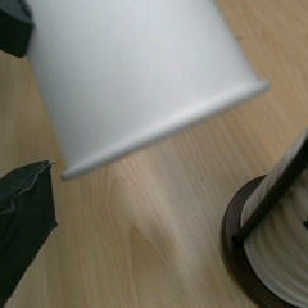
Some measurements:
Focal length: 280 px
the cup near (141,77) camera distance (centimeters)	7.6
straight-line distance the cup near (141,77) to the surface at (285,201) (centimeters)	9.7
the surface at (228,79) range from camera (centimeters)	8.0
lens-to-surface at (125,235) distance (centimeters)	19.8
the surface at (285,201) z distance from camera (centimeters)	13.2
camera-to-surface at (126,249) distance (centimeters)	19.2
